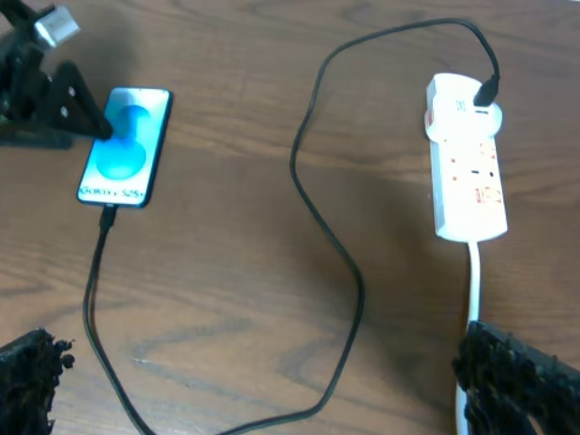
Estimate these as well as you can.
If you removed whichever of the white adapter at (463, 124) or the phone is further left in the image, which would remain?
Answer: the white adapter
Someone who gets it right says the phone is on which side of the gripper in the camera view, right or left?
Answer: left
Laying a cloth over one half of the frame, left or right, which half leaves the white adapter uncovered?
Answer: left
